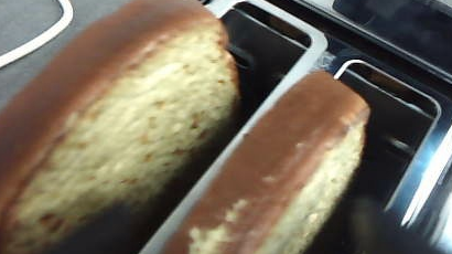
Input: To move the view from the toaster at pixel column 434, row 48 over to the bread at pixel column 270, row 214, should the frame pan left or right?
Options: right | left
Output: left
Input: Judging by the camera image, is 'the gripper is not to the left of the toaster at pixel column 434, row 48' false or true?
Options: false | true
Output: false
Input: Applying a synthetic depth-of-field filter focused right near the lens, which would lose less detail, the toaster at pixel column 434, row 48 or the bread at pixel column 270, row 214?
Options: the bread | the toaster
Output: the bread
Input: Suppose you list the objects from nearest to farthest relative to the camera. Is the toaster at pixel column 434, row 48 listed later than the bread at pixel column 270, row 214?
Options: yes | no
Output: yes
